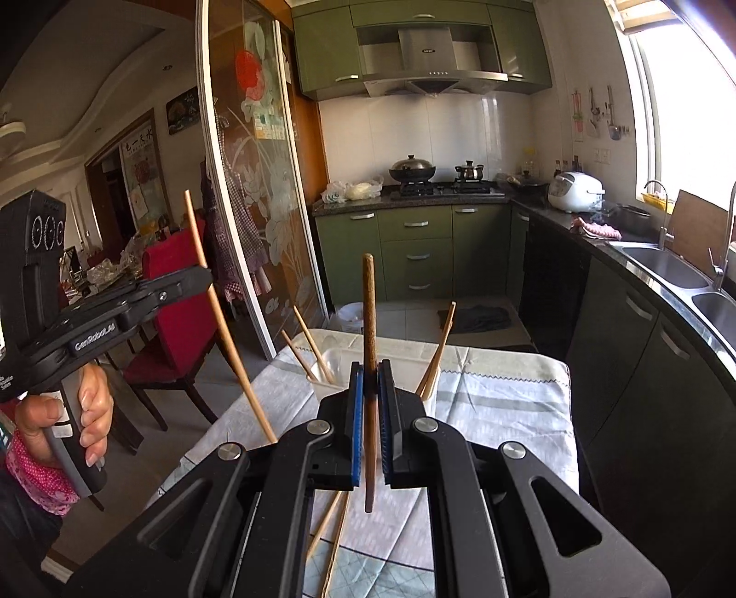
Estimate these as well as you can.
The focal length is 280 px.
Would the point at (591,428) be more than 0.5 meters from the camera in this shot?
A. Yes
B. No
A.
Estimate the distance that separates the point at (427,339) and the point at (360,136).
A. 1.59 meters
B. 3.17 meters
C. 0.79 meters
A.
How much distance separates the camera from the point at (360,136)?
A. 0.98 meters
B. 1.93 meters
B.
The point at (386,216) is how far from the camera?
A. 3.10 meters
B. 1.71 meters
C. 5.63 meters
B.
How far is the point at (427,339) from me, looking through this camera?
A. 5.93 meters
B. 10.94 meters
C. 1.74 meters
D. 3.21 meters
C.
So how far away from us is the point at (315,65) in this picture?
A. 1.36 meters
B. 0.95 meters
A.
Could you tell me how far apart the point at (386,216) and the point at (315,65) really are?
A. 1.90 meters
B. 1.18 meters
B.
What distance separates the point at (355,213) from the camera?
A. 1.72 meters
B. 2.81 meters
A.
